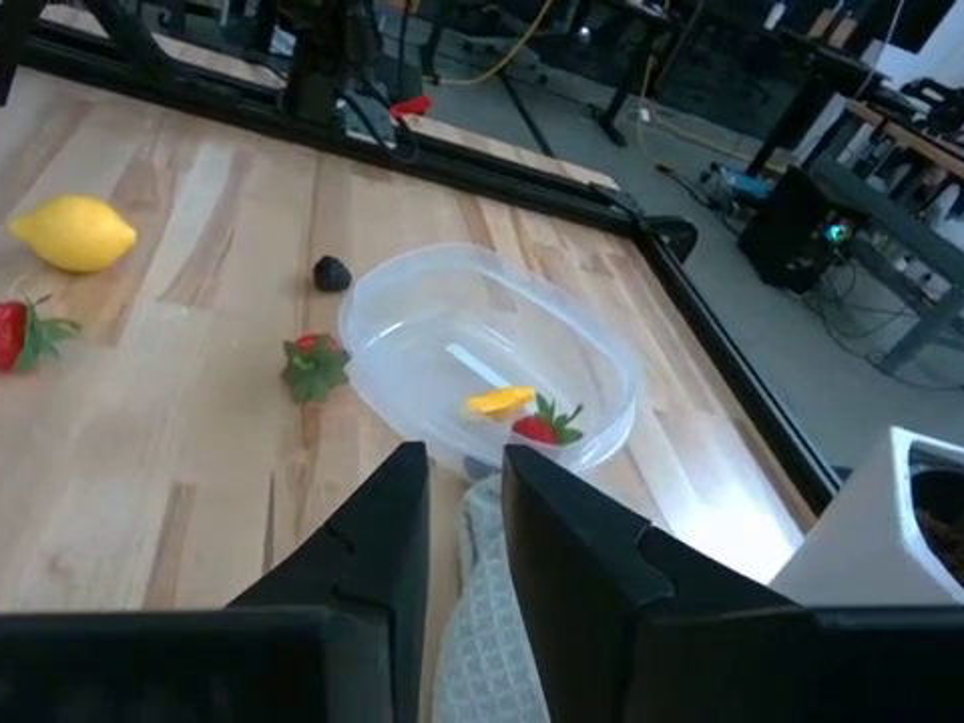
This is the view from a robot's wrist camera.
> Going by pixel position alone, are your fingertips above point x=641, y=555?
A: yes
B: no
A
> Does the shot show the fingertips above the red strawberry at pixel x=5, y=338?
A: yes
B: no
B
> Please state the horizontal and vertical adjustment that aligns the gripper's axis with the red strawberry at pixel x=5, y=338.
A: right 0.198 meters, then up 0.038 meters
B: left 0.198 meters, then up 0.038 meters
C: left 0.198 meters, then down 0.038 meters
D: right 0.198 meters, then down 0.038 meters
C
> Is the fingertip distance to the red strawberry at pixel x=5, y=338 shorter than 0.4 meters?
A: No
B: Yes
B
